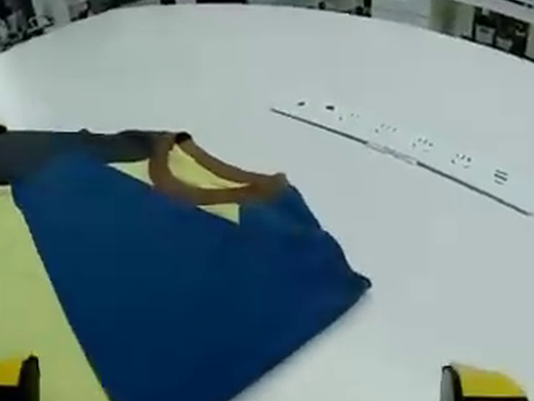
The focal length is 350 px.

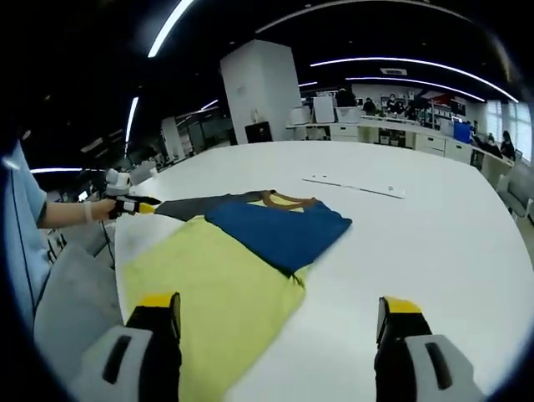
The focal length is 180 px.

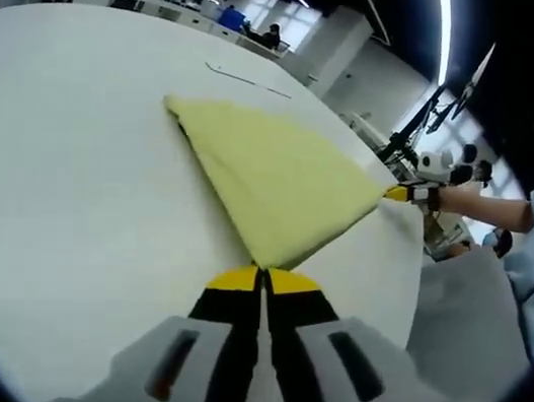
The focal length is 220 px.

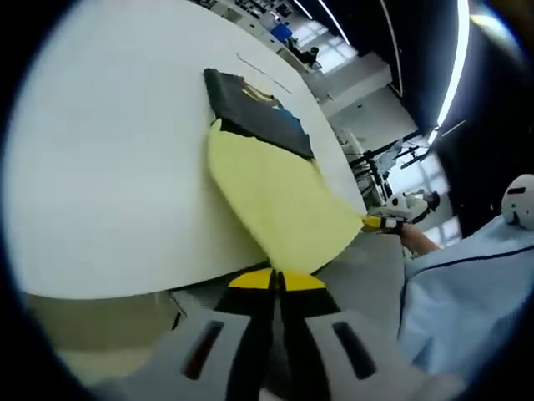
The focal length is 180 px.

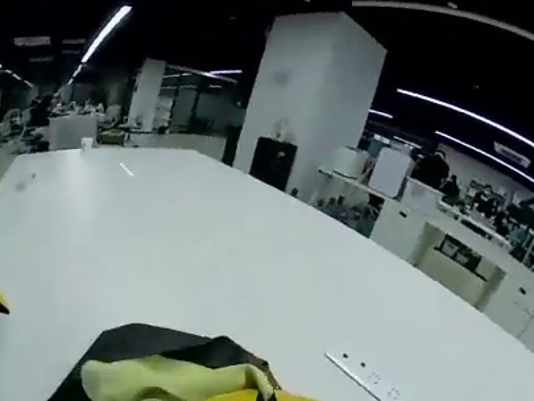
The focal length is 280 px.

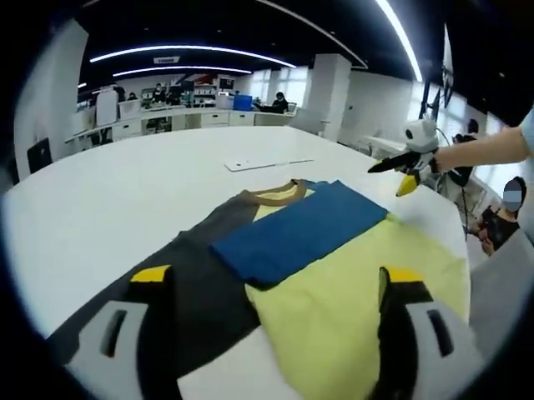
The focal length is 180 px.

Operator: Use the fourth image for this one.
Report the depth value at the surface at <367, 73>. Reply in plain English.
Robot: That's 303.7 cm.
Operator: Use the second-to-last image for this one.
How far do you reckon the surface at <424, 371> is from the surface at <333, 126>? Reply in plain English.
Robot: 280.2 cm
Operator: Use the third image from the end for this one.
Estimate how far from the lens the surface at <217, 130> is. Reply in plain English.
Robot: Approximately 23.0 cm.
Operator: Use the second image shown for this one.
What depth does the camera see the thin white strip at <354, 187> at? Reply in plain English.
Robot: Its depth is about 41.6 cm.
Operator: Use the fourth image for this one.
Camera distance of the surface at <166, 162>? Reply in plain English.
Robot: About 16.6 cm.
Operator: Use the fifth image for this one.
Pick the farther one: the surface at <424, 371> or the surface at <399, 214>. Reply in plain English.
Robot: The surface at <399, 214> is the more distant one.
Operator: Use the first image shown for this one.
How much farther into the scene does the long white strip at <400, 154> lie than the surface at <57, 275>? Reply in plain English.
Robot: Approximately 10.7 cm.
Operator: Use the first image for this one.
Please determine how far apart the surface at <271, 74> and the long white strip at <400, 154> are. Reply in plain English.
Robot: Estimated: 24.5 cm.
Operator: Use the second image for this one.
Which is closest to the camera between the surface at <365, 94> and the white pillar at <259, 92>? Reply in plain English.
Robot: The white pillar at <259, 92>, by the look of it.
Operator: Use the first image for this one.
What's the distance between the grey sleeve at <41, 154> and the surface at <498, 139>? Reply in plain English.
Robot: roughly 51.5 cm
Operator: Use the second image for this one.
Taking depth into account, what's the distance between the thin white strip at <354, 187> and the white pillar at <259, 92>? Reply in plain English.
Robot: About 284.5 cm apart.
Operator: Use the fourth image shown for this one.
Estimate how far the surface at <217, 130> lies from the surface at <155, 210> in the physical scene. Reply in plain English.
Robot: It comes to 14.3 cm.
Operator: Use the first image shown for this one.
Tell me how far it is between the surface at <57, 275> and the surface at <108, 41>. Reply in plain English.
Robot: That's roughly 81.7 cm.
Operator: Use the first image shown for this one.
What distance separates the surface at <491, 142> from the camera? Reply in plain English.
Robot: Depth: 32.5 cm.
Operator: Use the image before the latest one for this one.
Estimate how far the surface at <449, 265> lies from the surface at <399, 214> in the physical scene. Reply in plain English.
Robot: Roughly 254.2 cm in a straight line.
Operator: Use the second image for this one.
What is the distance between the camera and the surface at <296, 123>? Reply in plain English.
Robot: Estimated at 249.3 cm.
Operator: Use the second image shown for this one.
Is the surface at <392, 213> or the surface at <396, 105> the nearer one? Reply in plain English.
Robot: Should be the surface at <392, 213>.
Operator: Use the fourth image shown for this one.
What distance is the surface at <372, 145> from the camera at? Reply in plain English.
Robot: It's 414.4 cm away.
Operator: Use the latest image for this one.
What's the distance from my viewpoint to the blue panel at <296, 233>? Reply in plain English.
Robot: The camera is 23.5 cm from the blue panel at <296, 233>.
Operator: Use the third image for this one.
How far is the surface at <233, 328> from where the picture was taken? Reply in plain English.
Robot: It's roughly 6.6 cm from the lens.
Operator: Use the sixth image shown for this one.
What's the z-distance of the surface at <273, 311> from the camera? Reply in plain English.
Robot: I'd say 13.9 cm.
